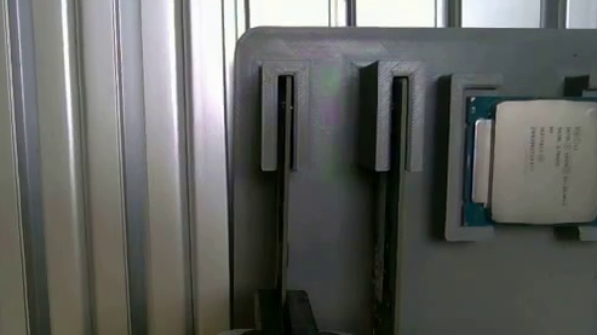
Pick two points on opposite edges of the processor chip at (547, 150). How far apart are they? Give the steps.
True size ~ 4.2 cm
Edges: (544, 223), (550, 101)
Size in the image = sqrt((550 - 544)**2 + (223 - 101)**2) = 122 px
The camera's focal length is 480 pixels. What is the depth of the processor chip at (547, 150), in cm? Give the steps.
Distance from the camera = focal length * true size / size in the image = 480 * 4.2 / 122 = 16.5 cm
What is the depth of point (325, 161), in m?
0.174
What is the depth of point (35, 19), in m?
0.177
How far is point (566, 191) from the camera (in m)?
0.161
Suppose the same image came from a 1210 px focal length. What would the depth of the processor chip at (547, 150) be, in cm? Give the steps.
Distance from the camera = focal length * true size / size in the image = 1210 * 4.2 / 122 = 41.7 cm
